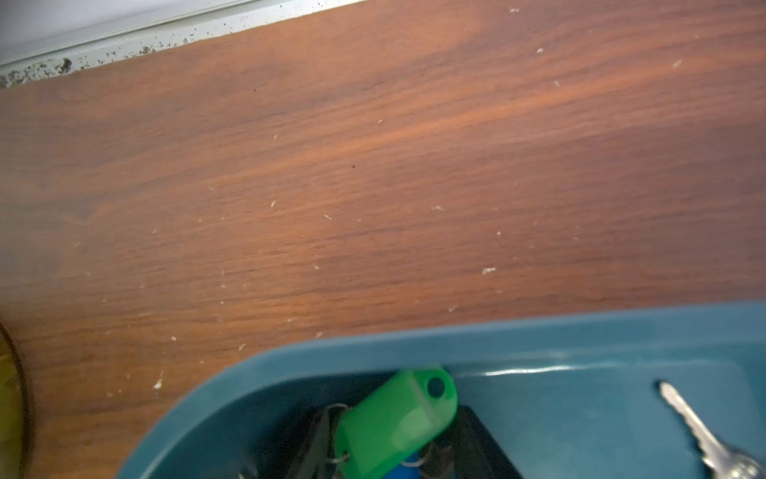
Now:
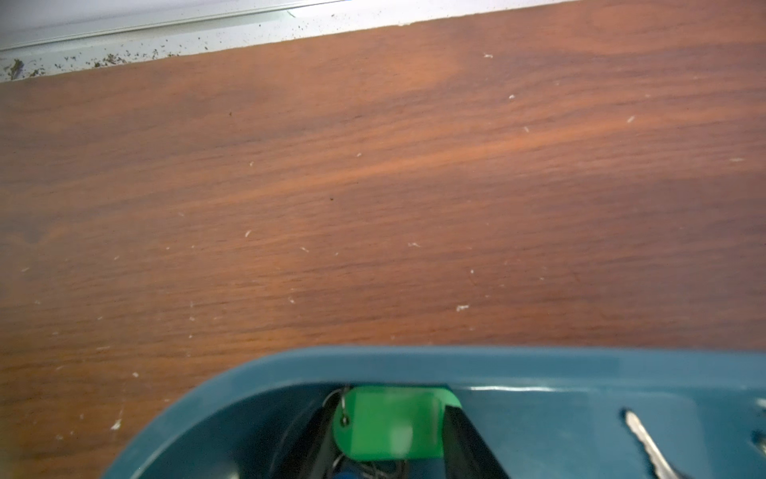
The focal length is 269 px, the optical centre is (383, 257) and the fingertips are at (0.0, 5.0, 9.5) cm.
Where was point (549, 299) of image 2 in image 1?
[584, 259]
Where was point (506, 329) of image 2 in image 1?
[536, 291]
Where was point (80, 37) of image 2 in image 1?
[119, 34]
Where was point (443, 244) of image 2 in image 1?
[468, 207]
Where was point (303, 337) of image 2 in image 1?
[327, 301]
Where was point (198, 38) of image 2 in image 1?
[224, 24]
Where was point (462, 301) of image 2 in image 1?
[489, 263]
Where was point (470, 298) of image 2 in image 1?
[497, 261]
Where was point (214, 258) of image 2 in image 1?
[243, 229]
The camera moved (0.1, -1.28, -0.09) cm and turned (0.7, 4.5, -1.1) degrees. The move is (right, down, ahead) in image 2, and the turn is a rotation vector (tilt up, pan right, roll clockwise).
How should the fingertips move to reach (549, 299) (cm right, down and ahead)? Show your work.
Match in image 1: (584, 259)
Lens distortion: small
With the camera's turn undone = (584, 259) rotated by (-0.7, -4.5, 1.1) degrees = (553, 266)
Shift in y = 266 − 299 = -33 px
Pixels from centre = 266 − 257 = 9 px
Depth = (focal length × move down − pixels from centre × move ahead) ÷ shift = (269 × (-1.28) − 9 × (-0.09)) ÷ (-33) = (-344.32 − (-0.81)) ÷ (-33) = -343.51 ÷ (-33) = 10.4 cm
Right of the camera = (x − centre x) × depth ÷ focal length = (549 − 383) × 10.4 ÷ 269 = 6.4 cm
Down from the camera = (y − centre y) × depth ÷ focal length = (299 − 257) × 10.4 ÷ 269 = 1.6 cm
Offset = (right, down, depth) − fingertips = (6.4, 1.6, 10.4) − (0.0, 5.0, 9.5) = (6.4, -3.4, 0.9) cm
Between the fingers? no
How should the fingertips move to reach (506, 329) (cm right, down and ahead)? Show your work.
Match in image 1: (536, 291)
Lens distortion: small
With the camera's turn undone = (536, 291) rotated by (-0.7, -4.5, 1.1) degrees = (509, 296)
Shift in y = 296 − 329 = -33 px
Pixels from centre = 296 − 257 = 39 px
Depth = (focal length × move down − pixels from centre × move ahead) ÷ shift = (269 × (-1.28) − 39 × (-0.09)) ÷ (-33) = (-344.32 − (-3.51)) ÷ (-33) = -340.81 ÷ (-33) = 10.3 cm
Right of the camera ≈ 4.7 cm
Down from the camera ≈ 2.6 cm
Offset = (right, down, depth) − fingertips = (4.7, 2.6, 10.3) − (0.0, 5.0, 9.5) = (4.7, -2.4, 0.8) cm
Between the fingers? no
